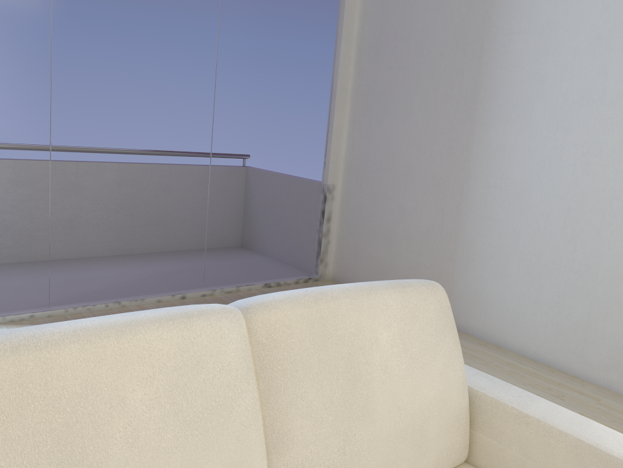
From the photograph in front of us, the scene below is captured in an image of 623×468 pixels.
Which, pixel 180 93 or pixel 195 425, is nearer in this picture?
pixel 195 425

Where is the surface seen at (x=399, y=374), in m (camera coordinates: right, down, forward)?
(0.21, 0.33, 1.37)

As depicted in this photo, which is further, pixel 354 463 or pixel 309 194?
pixel 309 194

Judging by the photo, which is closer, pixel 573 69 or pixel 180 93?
pixel 573 69

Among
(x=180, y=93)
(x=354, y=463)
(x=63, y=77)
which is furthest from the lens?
(x=180, y=93)

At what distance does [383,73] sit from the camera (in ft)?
13.7

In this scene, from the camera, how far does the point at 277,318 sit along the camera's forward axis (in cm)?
121

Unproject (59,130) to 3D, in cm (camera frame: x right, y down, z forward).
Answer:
(-138, -57, 323)

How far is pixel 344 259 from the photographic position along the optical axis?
15.1ft

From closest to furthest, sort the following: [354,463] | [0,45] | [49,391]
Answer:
[49,391] < [354,463] < [0,45]

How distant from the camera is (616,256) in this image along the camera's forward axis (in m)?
3.01

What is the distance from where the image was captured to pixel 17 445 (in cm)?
86

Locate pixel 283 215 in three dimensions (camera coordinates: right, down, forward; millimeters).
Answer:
(-207, -137, 4333)

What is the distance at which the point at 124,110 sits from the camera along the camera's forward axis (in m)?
3.43

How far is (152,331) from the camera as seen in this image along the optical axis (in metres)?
1.03

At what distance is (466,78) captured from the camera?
3.65 m

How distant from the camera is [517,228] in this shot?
3434 millimetres

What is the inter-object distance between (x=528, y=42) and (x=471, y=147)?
2.22 ft

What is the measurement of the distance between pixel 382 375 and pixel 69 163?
2.58 meters

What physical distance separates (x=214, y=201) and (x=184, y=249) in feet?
1.22

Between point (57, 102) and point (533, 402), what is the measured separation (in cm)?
282

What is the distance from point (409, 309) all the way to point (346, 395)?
0.98 ft

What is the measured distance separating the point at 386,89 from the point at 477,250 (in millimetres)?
1345
